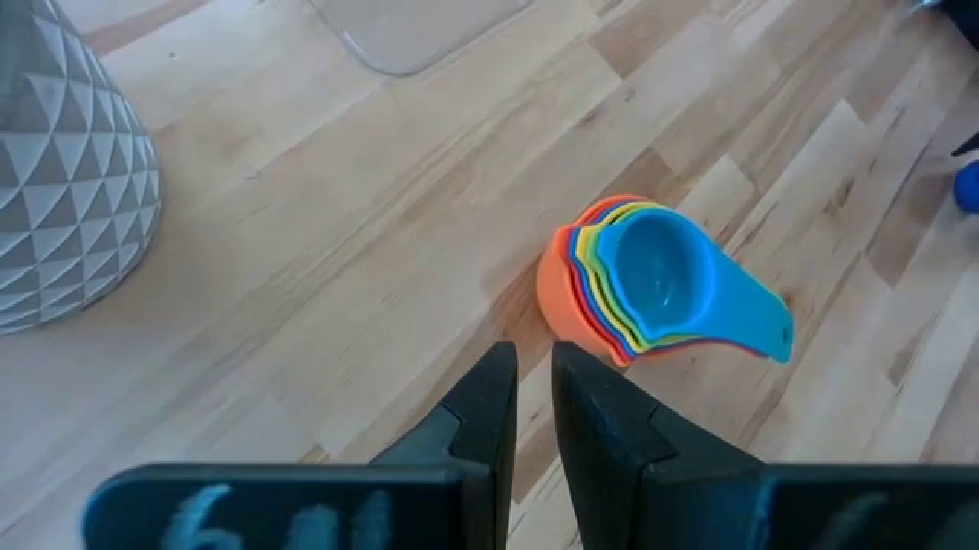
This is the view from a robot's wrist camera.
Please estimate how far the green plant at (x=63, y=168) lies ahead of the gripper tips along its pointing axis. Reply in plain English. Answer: Something like 5.2 cm.
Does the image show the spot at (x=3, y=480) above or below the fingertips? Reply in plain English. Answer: In the image, the spot at (x=3, y=480) is below the fingertips.
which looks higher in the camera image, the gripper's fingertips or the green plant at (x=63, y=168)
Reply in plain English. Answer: The green plant at (x=63, y=168) is higher in the camera image.
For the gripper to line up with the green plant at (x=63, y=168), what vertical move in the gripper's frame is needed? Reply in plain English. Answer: It's 3.6 cm up.
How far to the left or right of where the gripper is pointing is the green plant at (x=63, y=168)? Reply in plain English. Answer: 13.9 cm to the left.
